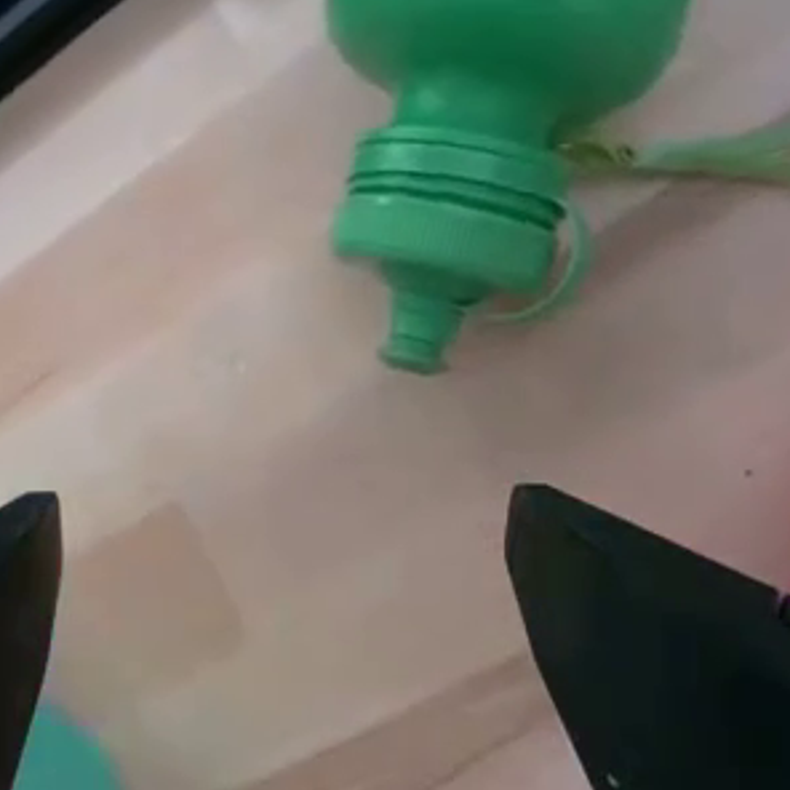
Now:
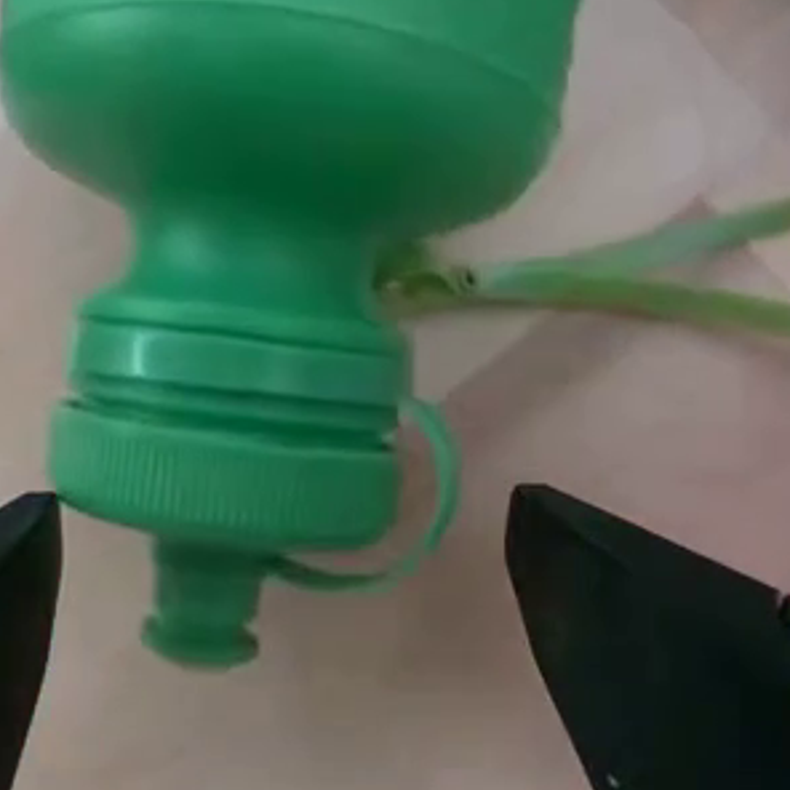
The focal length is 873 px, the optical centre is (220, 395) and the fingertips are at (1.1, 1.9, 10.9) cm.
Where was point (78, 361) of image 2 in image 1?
[355, 168]
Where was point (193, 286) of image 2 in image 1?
[432, 119]
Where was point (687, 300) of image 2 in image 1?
out of view
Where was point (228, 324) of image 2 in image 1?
[451, 139]
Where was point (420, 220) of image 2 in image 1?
[584, 95]
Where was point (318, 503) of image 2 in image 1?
[496, 249]
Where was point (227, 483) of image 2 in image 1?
[442, 229]
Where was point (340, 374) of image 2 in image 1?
[519, 173]
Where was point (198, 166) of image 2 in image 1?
[439, 49]
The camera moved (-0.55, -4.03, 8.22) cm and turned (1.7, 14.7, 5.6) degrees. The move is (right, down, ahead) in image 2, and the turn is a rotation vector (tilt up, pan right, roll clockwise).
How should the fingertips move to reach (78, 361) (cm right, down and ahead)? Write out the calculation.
Same point in image 1: (355, 168)
Lens distortion: small
Without the rotation = (355, 168) rotated by (-1.7, -14.7, -5.6) degrees = (108, 195)
Shift in y = 195 - 361 = -166 px
Pixels from centre = 195 - 395 = -200 px
Depth = (focal length · move down - pixels from centre · move ahead) / shift = (873 · (-4.03) - (-200) · 8.22) / (-166) = (-3518.19 - (-1644)) / (-166) = -1874.19 / (-166) = 11.3 cm
Right of the camera = (x - centre x) · depth / focal length = (78 - 220) · 11.3 / 873 = -1.8 cm
Down from the camera = (y - centre y) · depth / focal length = (361 - 395) · 11.3 / 873 = -0.4 cm
From the fingertips = (right, down, depth) - fingertips = (-1.8, -0.4, 11.3) - (1.1, 1.9, 10.9) = (-2.9, -2.3, 0.4) cm
Would the fingertips close on that exact spot? no
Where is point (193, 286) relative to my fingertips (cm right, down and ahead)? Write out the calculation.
Same point in image 1: (432, 119)
Lens distortion: small
Without the rotation = (432, 119) rotated by (-1.7, -14.7, -5.6) degrees = (178, 146)
Shift in y = 146 - 286 = -140 px
Pixels from centre = 146 - 395 = -249 px
Depth = (focal length · move down - pixels from centre · move ahead) / shift = (873 · (-4.03) - (-249) · 8.22) / (-140) = (-3518.19 - (-2046.78)) / (-140) = -1471.41 / (-140) = 10.5 cm
Right of the camera = (x - centre x) · depth / focal length = (193 - 220) · 10.5 / 873 = -0.3 cm
Down from the camera = (y - centre y) · depth / focal length = (286 - 395) · 10.5 / 873 = -1.3 cm
From the fingertips = (right, down, depth) - fingertips = (-0.3, -1.3, 10.5) - (1.1, 1.9, 10.9) = (-1.4, -3.2, -0.4) cm
Would the fingertips close on that exact spot? no
